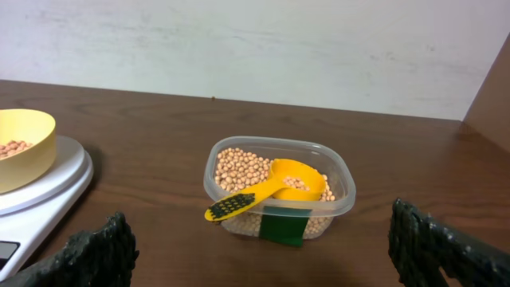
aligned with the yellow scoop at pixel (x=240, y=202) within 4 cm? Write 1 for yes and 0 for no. 0
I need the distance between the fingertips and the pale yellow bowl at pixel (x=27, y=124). 35.2 cm
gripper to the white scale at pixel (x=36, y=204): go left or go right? left
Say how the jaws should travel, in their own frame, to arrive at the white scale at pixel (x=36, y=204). left 22.8 cm, then down 10.0 cm, then forward 14.3 cm
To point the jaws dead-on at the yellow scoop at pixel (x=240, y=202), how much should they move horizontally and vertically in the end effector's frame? left 1.1 cm, then down 6.9 cm
